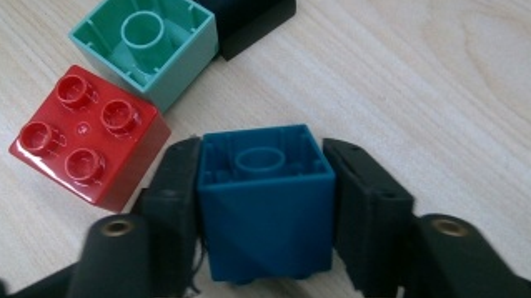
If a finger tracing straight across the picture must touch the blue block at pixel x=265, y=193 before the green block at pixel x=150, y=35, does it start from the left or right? right
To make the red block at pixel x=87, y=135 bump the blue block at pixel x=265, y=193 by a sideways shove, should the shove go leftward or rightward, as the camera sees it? rightward
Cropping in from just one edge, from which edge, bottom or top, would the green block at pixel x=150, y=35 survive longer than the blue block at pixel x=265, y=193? bottom
